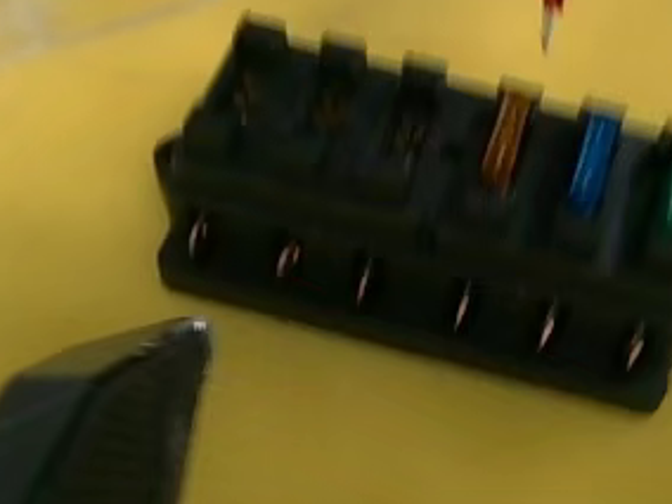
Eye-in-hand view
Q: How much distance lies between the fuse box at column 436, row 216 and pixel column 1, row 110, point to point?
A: Approx. 4 inches
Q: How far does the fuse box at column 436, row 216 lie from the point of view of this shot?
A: Approx. 6 inches
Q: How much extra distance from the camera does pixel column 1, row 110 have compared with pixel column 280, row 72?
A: Approx. 1 inch
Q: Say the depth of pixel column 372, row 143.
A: Approx. 6 inches
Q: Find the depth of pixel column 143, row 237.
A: Approx. 7 inches
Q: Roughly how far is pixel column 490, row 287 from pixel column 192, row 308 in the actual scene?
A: Approx. 2 inches
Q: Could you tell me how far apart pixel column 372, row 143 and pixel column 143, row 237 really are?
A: Approx. 2 inches
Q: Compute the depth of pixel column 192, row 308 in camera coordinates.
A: Approx. 7 inches
